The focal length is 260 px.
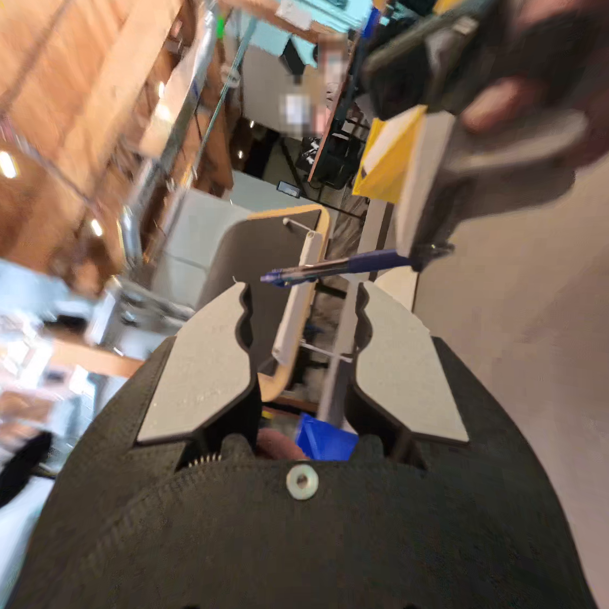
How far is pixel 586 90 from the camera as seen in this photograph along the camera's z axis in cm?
9.8

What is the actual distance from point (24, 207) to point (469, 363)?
3896 mm

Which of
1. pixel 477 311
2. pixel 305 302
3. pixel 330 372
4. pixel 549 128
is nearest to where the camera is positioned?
pixel 549 128

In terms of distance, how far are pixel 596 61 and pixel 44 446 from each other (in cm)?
232.3

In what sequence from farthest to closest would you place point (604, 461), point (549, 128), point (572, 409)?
point (572, 409), point (604, 461), point (549, 128)

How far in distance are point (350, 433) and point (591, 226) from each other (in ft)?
1.263

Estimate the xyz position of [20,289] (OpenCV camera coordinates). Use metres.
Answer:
(-2.053, -0.106, 1.845)

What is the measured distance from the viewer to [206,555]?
0.041 m

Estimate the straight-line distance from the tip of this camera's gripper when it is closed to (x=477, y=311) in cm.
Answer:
22.0

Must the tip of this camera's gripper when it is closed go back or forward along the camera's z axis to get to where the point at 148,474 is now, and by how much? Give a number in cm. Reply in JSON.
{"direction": "back", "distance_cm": 9.0}

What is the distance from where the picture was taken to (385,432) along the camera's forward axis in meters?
0.065

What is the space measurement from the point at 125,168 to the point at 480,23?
16.040 ft

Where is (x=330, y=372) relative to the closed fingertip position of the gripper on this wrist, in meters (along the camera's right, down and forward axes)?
(0.069, 0.189, 0.530)

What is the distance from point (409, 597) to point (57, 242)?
12.027 ft

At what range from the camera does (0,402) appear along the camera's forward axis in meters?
2.690

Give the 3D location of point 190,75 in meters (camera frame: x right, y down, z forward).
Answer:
(-1.478, -2.971, 3.321)

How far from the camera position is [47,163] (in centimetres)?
201.0

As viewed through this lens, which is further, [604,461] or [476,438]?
[604,461]

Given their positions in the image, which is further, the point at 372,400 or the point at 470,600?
the point at 372,400

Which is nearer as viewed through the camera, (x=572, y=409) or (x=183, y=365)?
(x=183, y=365)

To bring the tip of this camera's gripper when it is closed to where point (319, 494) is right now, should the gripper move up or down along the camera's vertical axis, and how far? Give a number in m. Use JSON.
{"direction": "down", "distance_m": 0.046}

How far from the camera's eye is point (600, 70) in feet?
0.316

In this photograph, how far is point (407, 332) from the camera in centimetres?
9.1

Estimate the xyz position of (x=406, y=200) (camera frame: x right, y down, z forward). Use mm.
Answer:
(49, -50, 123)

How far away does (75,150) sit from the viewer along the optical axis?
272.4cm

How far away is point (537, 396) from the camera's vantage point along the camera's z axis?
0.191m

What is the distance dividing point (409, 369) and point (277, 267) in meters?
0.381
